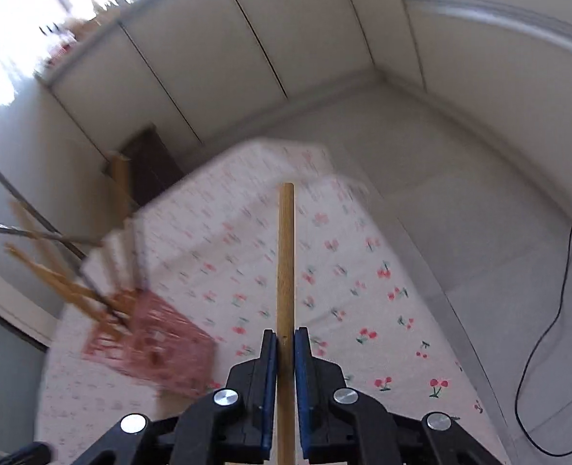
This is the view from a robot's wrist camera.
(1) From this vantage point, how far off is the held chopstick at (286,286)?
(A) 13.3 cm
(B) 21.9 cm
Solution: A
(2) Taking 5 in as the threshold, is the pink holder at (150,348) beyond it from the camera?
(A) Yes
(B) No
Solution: A
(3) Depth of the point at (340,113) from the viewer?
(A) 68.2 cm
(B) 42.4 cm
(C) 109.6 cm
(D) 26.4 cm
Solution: C
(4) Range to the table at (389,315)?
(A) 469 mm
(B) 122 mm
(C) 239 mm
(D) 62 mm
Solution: C
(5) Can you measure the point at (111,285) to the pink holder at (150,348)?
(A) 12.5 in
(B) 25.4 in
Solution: A
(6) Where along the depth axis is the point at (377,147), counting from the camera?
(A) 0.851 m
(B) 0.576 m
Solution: A
